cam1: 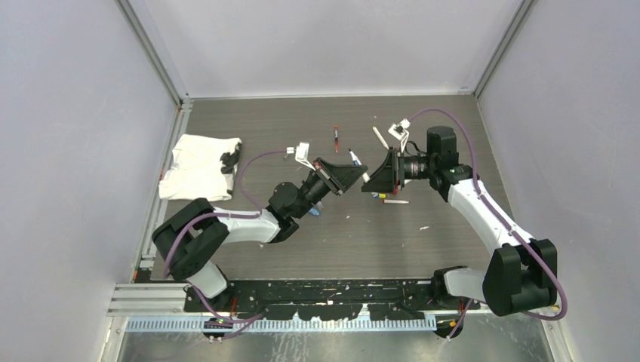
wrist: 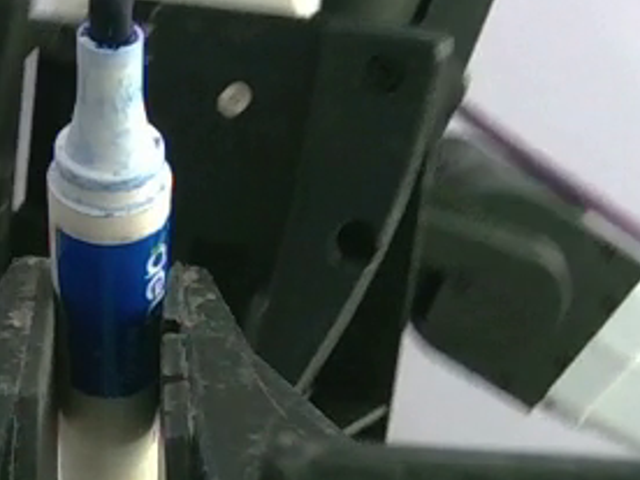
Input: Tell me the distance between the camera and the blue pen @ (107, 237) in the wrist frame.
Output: 112 mm
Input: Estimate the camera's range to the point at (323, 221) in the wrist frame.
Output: 184 mm
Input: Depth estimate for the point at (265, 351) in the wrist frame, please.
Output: 175 mm
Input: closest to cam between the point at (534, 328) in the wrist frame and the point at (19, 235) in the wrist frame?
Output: the point at (19, 235) in the wrist frame
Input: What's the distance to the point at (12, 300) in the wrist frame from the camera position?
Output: 120 mm
